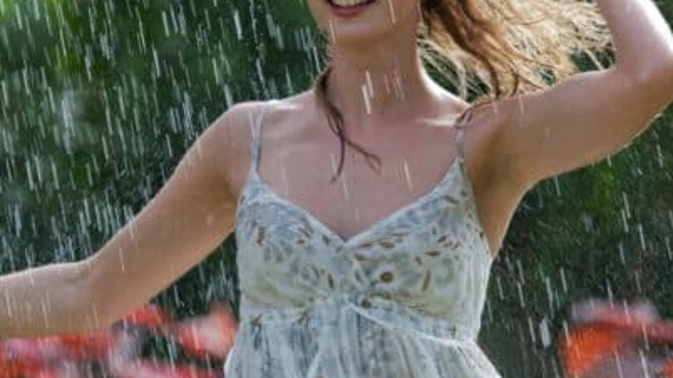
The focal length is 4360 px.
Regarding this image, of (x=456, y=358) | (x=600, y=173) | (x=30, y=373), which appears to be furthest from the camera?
(x=600, y=173)

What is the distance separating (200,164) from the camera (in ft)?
21.6

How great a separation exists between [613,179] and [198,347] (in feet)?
14.5

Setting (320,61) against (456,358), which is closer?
(456,358)

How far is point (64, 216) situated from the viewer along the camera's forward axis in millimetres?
15629

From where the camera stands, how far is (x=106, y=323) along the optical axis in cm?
664

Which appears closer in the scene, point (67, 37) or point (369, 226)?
point (369, 226)

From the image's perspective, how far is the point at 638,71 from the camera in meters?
5.68

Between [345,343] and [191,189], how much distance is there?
2.35 feet

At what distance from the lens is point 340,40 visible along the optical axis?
6177mm

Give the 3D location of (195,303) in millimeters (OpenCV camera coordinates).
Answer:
(-492, 399, 15161)

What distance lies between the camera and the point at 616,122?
18.9 ft

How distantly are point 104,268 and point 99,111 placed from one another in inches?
356

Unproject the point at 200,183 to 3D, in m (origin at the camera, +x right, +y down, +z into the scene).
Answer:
(-0.21, -0.01, 6.58)

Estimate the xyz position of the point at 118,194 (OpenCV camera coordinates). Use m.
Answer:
(-0.78, 0.02, 15.57)

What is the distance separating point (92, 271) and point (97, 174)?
895 cm

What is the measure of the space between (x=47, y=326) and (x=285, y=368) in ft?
2.55

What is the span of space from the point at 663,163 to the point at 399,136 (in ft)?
27.9

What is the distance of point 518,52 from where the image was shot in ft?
21.5

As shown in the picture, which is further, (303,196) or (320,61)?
(320,61)

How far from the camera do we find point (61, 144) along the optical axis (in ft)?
51.4

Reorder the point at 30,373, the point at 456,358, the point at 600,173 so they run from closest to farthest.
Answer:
1. the point at 456,358
2. the point at 30,373
3. the point at 600,173

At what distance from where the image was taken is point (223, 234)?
6.69 metres
